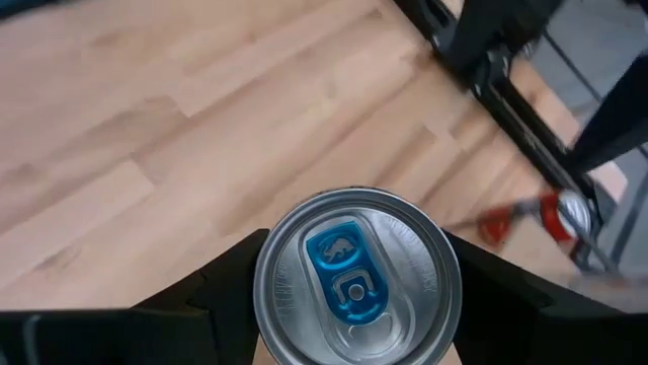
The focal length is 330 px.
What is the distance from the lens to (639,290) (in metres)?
0.218

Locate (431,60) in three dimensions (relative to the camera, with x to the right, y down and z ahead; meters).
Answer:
(0.190, -0.213, 0.561)

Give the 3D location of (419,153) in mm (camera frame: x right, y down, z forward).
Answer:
(149, -46, 496)

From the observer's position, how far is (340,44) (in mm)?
504

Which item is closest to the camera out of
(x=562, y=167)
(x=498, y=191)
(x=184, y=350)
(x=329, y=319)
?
(x=184, y=350)

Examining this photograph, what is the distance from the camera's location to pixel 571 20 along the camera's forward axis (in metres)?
2.325

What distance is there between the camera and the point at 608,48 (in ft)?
7.821

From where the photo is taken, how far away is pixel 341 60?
1.626 feet

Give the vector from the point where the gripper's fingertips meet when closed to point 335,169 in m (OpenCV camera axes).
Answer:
(0.009, -0.038, 0.332)

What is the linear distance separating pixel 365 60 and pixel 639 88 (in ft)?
1.318

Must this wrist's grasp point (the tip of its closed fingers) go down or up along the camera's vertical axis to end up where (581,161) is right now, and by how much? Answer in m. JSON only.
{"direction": "up", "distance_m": 0.028}

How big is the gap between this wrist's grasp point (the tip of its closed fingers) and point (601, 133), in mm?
126

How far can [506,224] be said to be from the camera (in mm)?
440

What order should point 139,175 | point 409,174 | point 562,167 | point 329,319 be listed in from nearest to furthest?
1. point 329,319
2. point 139,175
3. point 409,174
4. point 562,167

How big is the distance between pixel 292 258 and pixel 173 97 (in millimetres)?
379

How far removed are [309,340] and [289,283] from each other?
14 mm

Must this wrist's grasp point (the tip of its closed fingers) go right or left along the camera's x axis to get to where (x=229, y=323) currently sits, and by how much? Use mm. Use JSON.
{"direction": "left", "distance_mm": 29}

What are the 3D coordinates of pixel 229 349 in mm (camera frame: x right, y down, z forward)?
(-19, 34, 67)

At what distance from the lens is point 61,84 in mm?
357

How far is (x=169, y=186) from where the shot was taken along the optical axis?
1.201 ft

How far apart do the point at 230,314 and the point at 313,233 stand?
0.086 ft

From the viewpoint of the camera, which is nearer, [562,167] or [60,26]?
[60,26]

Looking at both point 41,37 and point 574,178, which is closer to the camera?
point 41,37

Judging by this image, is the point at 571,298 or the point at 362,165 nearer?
the point at 571,298

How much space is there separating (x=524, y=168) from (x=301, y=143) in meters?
0.403

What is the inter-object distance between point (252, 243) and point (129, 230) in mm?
311

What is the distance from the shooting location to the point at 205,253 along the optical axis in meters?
0.360
